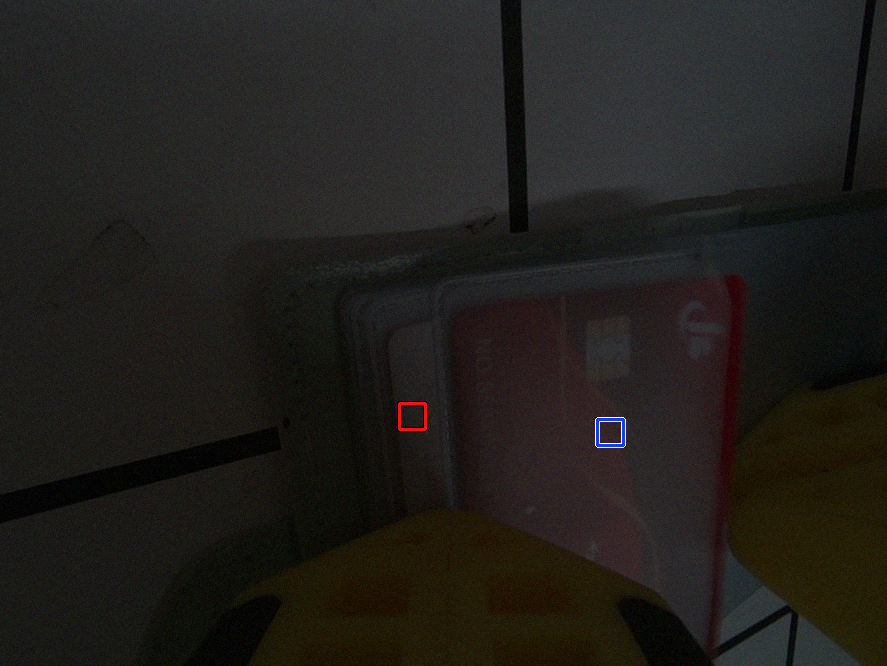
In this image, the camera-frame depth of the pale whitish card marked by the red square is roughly 3 inches.
